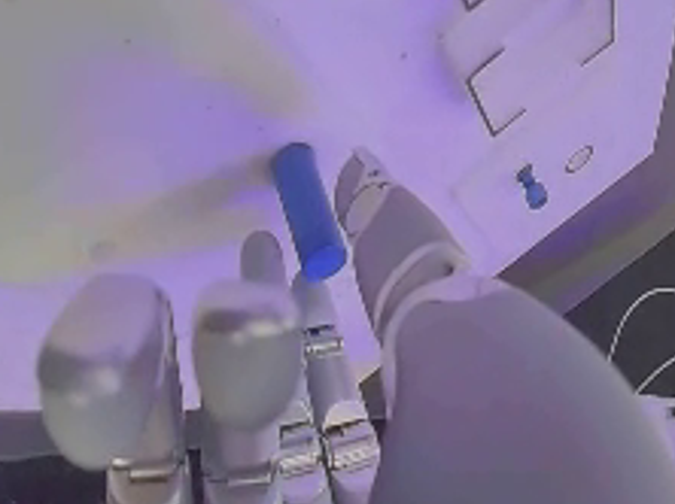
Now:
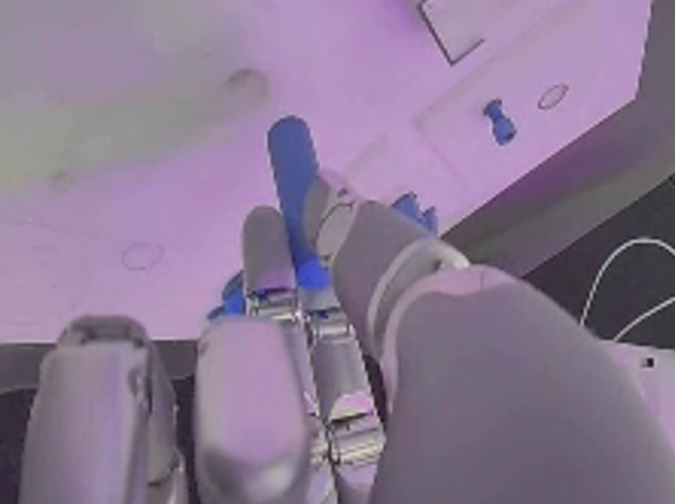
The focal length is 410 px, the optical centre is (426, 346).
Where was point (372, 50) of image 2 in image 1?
[414, 122]
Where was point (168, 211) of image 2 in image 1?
[204, 283]
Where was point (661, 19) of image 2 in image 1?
out of view
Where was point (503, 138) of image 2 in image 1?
[535, 203]
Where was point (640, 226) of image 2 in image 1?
[656, 276]
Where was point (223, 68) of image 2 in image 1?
[268, 141]
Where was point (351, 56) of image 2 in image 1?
[393, 129]
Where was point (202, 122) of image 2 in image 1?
[243, 195]
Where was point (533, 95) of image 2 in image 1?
[562, 159]
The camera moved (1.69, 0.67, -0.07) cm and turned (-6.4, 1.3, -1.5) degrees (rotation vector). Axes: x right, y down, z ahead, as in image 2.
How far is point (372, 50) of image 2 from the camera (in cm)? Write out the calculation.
Match in image 1: (414, 122)
Lens distortion: too large to triangulate
Estimated depth ≈ 16.3 cm
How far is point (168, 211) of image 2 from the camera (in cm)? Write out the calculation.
Match in image 1: (204, 283)
Lens distortion: too large to triangulate
Estimated depth ≈ 17.8 cm
